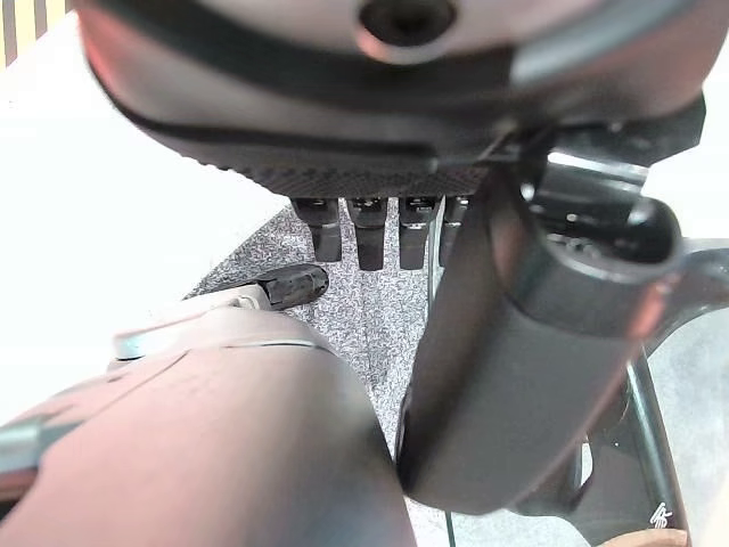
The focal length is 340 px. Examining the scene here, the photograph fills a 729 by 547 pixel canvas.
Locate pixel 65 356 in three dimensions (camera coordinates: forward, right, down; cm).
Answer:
(53.2, -48.6, 10.4)

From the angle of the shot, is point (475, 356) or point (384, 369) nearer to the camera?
point (475, 356)

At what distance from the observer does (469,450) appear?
0.080 m

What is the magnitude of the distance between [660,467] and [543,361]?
461mm

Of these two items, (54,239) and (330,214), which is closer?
(330,214)

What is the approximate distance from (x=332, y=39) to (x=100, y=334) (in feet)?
2.197

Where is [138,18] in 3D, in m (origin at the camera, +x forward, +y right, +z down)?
(0.043, -0.031, -0.034)

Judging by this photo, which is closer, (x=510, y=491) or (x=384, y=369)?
(x=510, y=491)

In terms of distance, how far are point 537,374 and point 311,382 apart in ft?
0.258

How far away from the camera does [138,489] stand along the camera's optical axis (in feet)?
0.241

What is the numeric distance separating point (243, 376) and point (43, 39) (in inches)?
29.03

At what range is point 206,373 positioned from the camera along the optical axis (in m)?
0.120

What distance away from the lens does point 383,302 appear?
0.644 m

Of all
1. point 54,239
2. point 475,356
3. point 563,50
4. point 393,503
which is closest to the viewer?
point 563,50

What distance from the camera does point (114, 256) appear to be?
54.6cm

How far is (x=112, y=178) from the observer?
0.541 metres

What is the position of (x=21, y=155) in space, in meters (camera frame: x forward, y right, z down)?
(0.510, -0.541, -0.201)

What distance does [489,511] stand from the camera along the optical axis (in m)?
0.095

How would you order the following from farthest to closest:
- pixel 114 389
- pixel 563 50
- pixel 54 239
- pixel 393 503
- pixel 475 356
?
1. pixel 54 239
2. pixel 114 389
3. pixel 393 503
4. pixel 475 356
5. pixel 563 50

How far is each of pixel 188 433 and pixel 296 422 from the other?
0.027 metres

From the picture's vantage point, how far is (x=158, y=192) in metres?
0.557

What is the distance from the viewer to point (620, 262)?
0.173 ft

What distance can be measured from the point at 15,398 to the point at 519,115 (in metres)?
0.763
